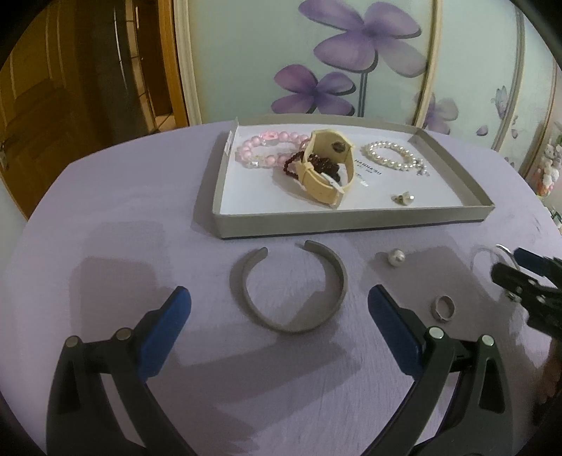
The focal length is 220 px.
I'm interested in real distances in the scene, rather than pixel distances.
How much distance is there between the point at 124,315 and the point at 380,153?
0.33 meters

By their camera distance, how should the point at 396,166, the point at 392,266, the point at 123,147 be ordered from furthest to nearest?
the point at 123,147
the point at 396,166
the point at 392,266

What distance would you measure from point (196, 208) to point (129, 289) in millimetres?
91

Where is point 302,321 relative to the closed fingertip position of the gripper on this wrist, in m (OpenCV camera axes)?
(0.013, 0.020, -0.011)

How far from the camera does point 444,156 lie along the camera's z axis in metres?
0.23

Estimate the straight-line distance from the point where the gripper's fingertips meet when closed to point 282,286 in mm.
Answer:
5

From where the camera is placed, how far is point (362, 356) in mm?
104

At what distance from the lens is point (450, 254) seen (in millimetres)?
148

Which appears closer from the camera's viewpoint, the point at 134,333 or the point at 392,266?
the point at 134,333

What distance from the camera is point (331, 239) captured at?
16.0 centimetres

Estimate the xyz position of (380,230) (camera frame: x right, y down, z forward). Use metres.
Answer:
(0.082, 0.002, 0.165)

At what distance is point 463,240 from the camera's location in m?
0.16

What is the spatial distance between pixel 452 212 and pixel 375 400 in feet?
0.56

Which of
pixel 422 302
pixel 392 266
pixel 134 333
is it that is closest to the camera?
pixel 134 333

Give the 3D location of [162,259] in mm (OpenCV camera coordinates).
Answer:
(-91, 24, 147)

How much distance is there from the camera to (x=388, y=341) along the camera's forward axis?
8.0 centimetres

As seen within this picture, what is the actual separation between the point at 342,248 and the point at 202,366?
124mm

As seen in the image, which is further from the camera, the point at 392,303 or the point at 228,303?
the point at 228,303

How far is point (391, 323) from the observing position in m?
0.08

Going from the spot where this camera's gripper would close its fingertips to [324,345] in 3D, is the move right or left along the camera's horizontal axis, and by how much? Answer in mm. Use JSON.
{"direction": "right", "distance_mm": 25}

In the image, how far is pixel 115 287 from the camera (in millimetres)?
127

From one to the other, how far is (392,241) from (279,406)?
14.4cm

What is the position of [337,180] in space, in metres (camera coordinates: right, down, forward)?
(0.056, -0.047, 0.202)

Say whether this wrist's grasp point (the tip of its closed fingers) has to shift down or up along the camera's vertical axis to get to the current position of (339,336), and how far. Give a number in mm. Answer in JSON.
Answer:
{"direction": "down", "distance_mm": 29}

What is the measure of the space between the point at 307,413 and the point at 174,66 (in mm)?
725

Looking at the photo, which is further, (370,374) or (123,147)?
(123,147)

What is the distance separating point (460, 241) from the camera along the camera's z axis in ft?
0.52
